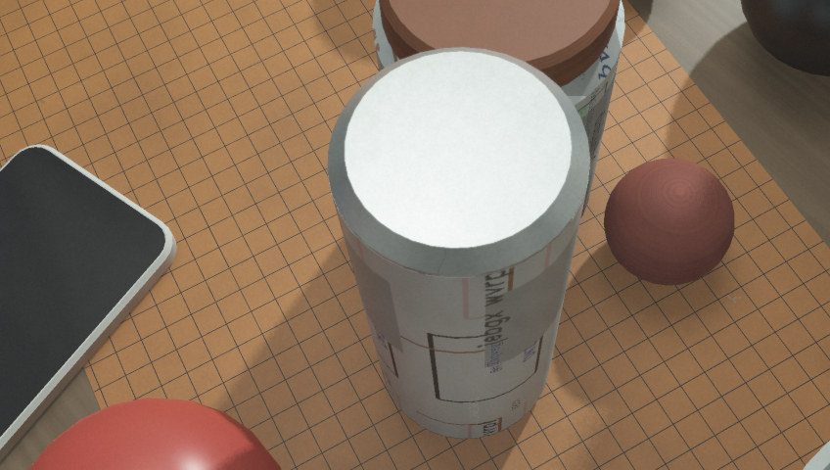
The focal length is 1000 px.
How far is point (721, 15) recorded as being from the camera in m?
0.37

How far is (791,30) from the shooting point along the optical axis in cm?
32.2

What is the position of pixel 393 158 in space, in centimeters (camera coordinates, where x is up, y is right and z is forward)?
(1.5, -0.4, 19.8)

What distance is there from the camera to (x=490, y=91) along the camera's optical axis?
0.667 ft

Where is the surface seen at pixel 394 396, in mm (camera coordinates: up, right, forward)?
(-48, -6, 300)

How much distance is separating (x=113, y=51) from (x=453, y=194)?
0.23m

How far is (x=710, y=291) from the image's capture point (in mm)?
324

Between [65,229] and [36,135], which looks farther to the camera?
[36,135]

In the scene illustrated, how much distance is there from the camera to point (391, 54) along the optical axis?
256 mm

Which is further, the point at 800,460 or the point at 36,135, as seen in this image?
the point at 36,135

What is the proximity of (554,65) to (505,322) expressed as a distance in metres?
0.06

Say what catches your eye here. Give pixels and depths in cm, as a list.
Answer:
- can (461,229): 19.0 cm

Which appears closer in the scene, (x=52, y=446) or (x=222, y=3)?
(x=52, y=446)

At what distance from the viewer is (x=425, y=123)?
0.659 ft

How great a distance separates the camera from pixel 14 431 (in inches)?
12.21

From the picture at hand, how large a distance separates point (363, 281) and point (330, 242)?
0.12 meters

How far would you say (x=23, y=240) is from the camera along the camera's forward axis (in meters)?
0.34

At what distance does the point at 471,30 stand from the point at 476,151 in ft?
0.17
